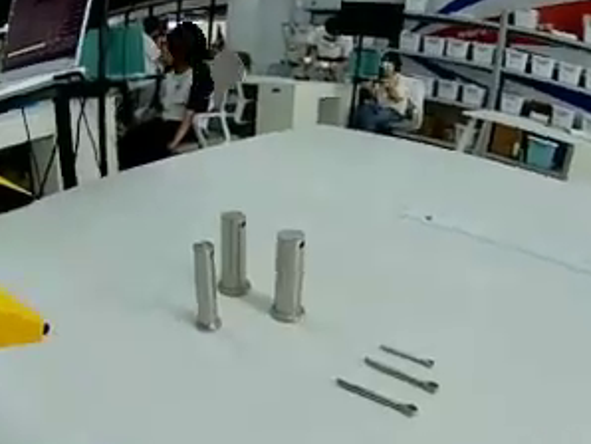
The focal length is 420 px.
* **relative depth the spot at (x=342, y=28) wrt the spot at (x=548, y=260) (feet):** 11.1
* **the spot at (x=566, y=84) depth estimate (feet):** 12.5
* **the spot at (x=544, y=74) vs the spot at (x=306, y=351) nearer:** spot at (x=306, y=351)
* **the spot at (x=377, y=94) camera range (feet):** 13.5
* **the spot at (x=546, y=320) distance from lens (feet):** 1.0
